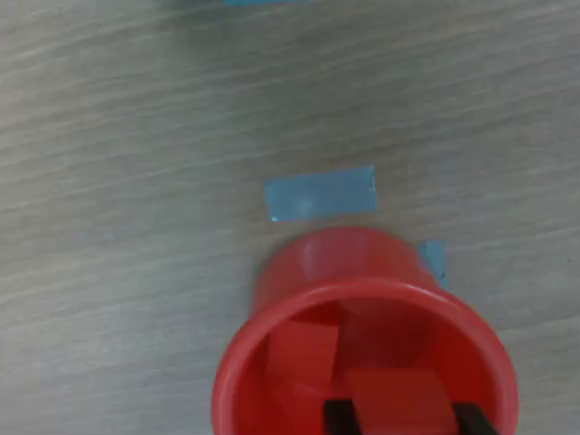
Operator: Using depth, how far is the point at (319, 30) from the point at (1, 90)?
Robot: around 12.1 cm
Operator: how far away is the point at (113, 7) from the camera in this shot
Robot: around 22.2 cm
Operator: i need the depth for the point at (129, 257)
Robot: around 25.4 cm
Operator: Are the camera and the point at (537, 109) separated by more than 40 cm?
Robot: nope
Operator: is the point at (319, 30) closer than 11 cm to the camera
Robot: nope
Operator: does the point at (1, 90) sit further than 37 cm away from the lens
Robot: nope
Operator: How far apart are the point at (537, 109) and the point at (51, 265) in real space, point to point?
Robot: around 20.3 cm
